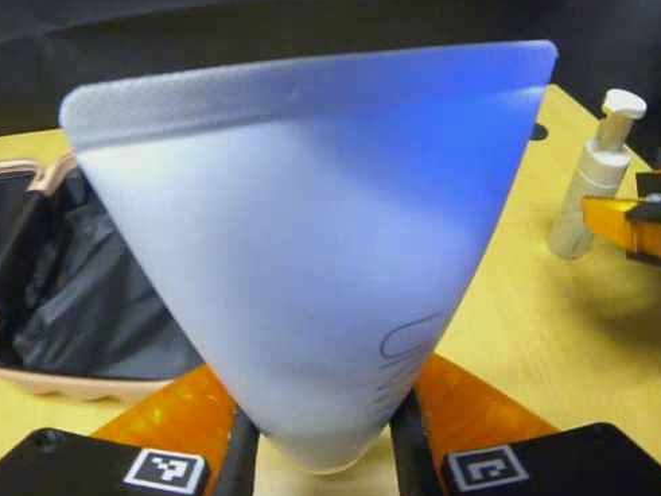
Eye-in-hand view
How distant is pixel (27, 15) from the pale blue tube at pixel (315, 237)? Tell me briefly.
Close to 60.4 centimeters.

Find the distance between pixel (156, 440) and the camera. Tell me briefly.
It's 9.3 centimeters away.

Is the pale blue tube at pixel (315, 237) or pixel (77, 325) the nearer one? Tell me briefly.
The pale blue tube at pixel (315, 237) is closer to the camera.

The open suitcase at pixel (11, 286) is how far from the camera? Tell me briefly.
The camera is 28.4 centimeters from the open suitcase at pixel (11, 286).

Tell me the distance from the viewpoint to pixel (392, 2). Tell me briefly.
The camera is 42.4 centimeters from pixel (392, 2).

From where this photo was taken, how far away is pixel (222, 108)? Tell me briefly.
Close to 3.9 centimeters.

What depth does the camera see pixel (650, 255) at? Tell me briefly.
Looks like 22.6 centimeters.

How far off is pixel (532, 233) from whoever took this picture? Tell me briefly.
The camera is 36.8 centimeters from pixel (532, 233).

